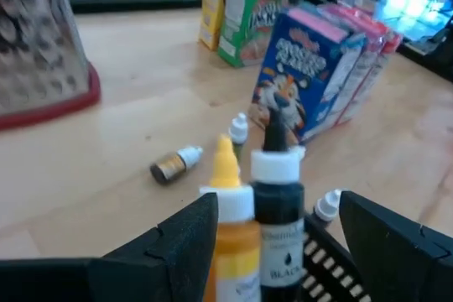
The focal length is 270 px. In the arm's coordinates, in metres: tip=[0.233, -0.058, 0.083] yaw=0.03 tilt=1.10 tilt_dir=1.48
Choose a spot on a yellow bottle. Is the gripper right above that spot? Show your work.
Yellow bottle: at (229, 226)
Going straight down, the gripper lands at: (260, 230)
Error right in the picture ~ -0.015 m
Error up in the picture ~ -0.001 m
Picture right, in the arm's axes = (cos(yaw), sin(yaw)) = (cos(0.03), sin(0.03)) = (1.000, 0.030)
Picture up, in the arm's axes = (-sin(yaw), cos(yaw)) = (-0.030, 1.000)
Move = error right * picture right + error up * picture up = -0.015 * (1.000, 0.030) + (-0.001) * (-0.030, 1.000) = (-0.015, -0.001) m
Target = tip + move = (0.233, -0.058) + (-0.015, -0.001) = (0.218, -0.059) m
Length of the move = sqrt((-0.015)**2 + (-0.001)**2) = 0.015 m
Lined up (within 0.02 m)? 0.015 < 0.02, so yes
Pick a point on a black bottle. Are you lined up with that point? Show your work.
Black bottle: at (277, 219)
Going straight down, the gripper lands at: (260, 230)
Error right in the picture ~ 0.009 m
Error up in the picture ~ 0.009 m
Picture right, in the arm's axes = (cos(yaw), sin(yaw)) = (cos(0.03), sin(0.03)) = (1.000, 0.030)
Picture up, in the arm's axes = (-sin(yaw), cos(yaw)) = (-0.030, 1.000)
Move = error right * picture right + error up * picture up = 0.009 * (1.000, 0.030) + 0.009 * (-0.030, 1.000) = (0.009, 0.009) m
Target = tip + move = (0.233, -0.058) + (0.009, 0.009) = (0.242, -0.049) m
Length of the move = sqrt(0.009**2 + 0.009**2) = 0.013 m
Lined up (within 0.02 m)? 0.013 < 0.02, so yes
